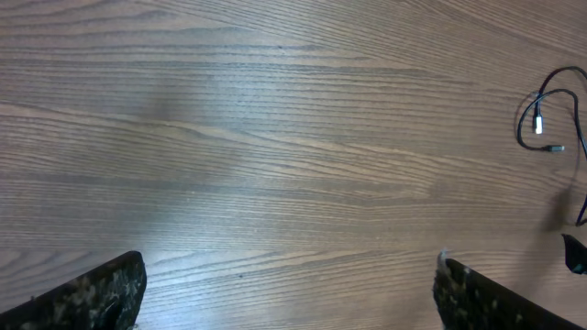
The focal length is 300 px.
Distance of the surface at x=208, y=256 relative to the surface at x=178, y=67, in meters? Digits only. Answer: 0.238
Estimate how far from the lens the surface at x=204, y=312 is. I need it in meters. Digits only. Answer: 0.407
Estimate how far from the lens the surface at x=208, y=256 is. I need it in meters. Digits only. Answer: 0.392
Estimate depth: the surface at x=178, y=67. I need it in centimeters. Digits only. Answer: 33.8
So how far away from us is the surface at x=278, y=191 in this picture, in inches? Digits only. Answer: 15.9
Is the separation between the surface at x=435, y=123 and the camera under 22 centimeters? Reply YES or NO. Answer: NO
